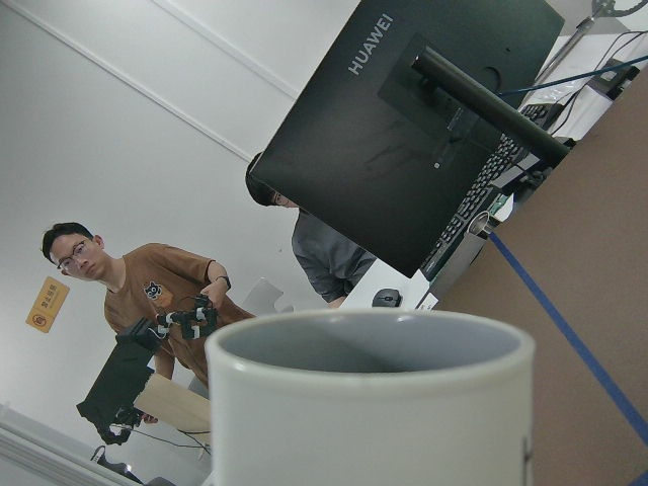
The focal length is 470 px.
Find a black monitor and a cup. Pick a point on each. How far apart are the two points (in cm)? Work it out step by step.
Black monitor: at (375, 151), depth ≈ 73.3 cm
Cup: at (354, 397), depth ≈ 10.1 cm
Gap in the image plane ≈ 18.9 cm
Depth gap = 73.3 − 10.1 = 63.2 cm
Straight-line distance = √(gap in the image plane² + depth gap²) = √(18.9² + 63.2²) = 66.0 cm
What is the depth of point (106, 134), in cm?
254.7
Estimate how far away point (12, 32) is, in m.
2.337
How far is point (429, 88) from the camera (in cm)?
74.5
